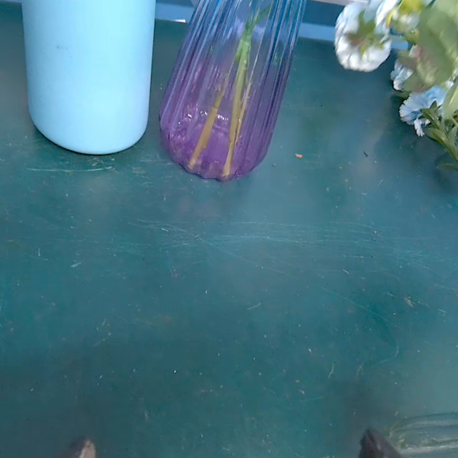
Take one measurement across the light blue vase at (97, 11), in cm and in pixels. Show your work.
Actual size ≈ 8.2 cm
Edge pixels: (22, 11), (154, 11)
Size in the image = 154 - 22 = 132 px
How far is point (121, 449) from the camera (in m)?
0.197
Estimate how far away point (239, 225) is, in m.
0.309
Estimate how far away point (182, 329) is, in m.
0.244
